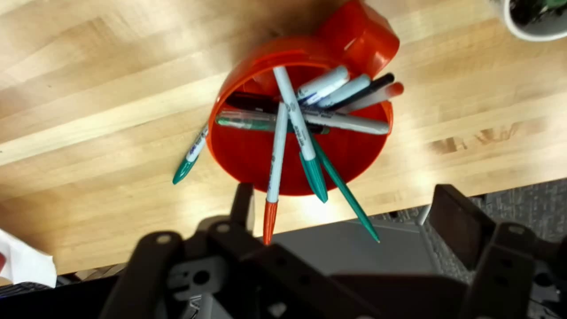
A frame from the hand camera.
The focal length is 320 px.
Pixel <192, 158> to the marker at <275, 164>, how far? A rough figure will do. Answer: 14 centimetres or so.
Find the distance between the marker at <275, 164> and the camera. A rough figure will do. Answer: Its depth is about 26 centimetres.
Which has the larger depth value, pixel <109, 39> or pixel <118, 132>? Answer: Pixel <118, 132> lies farther out.
